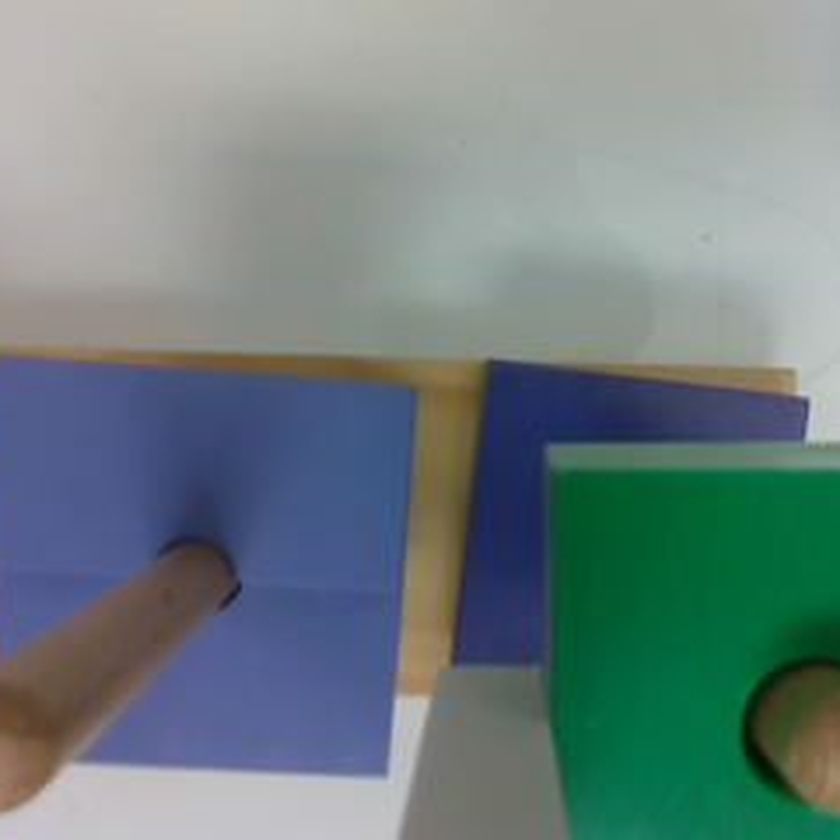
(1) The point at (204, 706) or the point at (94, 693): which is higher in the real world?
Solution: the point at (94, 693)
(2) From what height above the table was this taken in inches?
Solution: 11.5 inches
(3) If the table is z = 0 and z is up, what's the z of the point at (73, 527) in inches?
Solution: 3.6 inches
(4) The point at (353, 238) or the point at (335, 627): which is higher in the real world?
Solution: the point at (335, 627)
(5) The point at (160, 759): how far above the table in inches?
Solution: 3.2 inches
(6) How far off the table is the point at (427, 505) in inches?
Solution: 0.8 inches
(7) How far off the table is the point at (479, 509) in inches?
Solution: 1.2 inches
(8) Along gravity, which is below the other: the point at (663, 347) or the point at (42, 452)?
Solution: the point at (663, 347)
